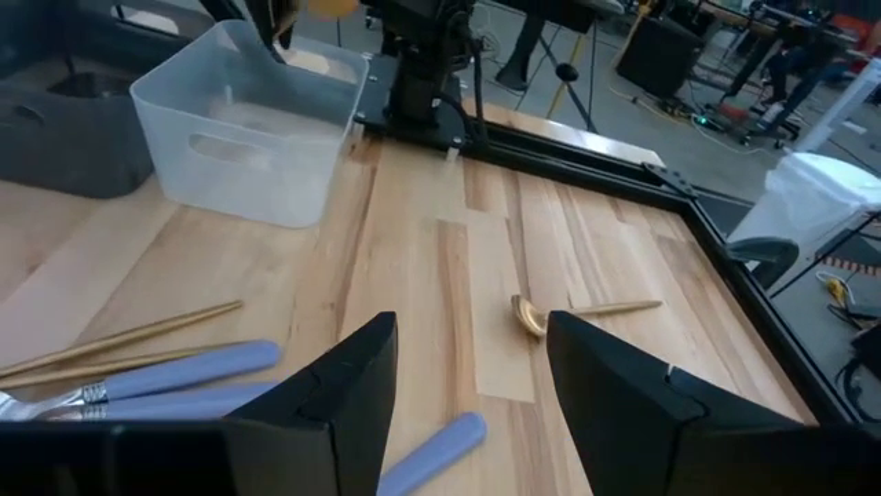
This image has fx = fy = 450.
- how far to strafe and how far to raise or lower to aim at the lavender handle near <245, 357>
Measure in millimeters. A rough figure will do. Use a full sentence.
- In the plane at right angles to the fingers, the tool must move to align with the lavender handle near <245, 357> by 121 millimetres to the left and 91 millimetres down.
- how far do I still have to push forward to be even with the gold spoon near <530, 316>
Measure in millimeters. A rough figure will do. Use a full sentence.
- The axial distance from the jaws to the gold spoon near <530, 316> is 202 millimetres.
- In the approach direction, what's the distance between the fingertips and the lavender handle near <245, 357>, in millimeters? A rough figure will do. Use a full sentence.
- The gripper's remaining advance to be level with the lavender handle near <245, 357> is 121 millimetres.
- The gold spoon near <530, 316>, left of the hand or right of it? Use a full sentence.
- With the gripper as reference, the gold spoon near <530, 316> sits to the right.
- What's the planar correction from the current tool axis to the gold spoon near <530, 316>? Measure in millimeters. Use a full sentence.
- Aligning the claw with the gold spoon near <530, 316> in the gripper's own frame takes 59 millimetres to the right and 109 millimetres down.
